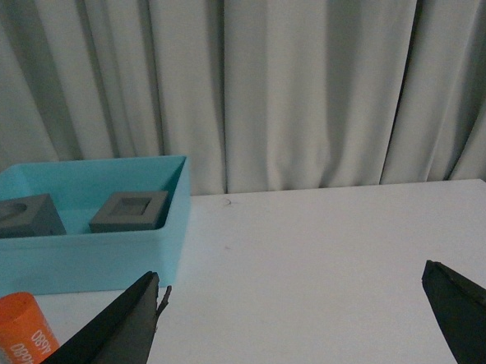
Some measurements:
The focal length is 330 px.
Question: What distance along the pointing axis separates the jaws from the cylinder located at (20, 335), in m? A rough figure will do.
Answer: 0.14 m

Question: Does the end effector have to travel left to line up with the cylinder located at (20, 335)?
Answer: Yes

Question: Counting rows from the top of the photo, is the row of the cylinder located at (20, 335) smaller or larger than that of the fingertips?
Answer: Larger

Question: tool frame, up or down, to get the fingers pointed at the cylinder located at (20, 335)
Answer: Down

